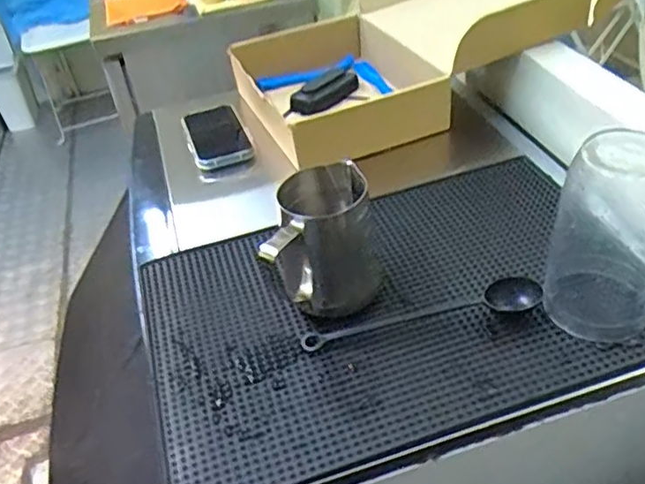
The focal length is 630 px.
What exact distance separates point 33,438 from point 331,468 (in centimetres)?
146.2

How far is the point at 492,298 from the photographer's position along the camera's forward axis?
53.4 cm

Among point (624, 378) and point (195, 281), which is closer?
point (624, 378)

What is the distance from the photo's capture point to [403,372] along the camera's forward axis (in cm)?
51.6

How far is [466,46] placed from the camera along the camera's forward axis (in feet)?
2.307

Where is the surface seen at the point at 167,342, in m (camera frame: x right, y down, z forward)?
(-0.138, 0.089, 0.560)

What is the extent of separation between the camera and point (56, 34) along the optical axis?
2505mm

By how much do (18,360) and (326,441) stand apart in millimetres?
1674

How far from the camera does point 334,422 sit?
0.486m

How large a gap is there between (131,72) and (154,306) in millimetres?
1127

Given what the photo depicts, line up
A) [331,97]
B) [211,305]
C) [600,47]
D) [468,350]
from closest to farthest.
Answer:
[468,350] < [211,305] < [331,97] < [600,47]

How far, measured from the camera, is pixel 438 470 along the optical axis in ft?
1.577

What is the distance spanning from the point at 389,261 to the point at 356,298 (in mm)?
63

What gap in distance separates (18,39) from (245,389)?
2421 millimetres

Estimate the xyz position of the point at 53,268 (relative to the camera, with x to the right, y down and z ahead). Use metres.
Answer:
(-0.960, 0.093, 2.253)

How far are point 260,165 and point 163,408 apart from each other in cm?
37.1

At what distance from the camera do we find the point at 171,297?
2.008 ft

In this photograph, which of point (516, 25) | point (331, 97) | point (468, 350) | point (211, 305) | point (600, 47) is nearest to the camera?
point (468, 350)

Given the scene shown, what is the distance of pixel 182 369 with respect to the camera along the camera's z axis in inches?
21.00

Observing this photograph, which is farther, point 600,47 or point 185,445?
point 600,47

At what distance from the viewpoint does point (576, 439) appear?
50.4 centimetres

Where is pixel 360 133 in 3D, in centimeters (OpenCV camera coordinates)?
(4.4, -12.4, 72.3)

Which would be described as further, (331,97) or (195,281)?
(331,97)
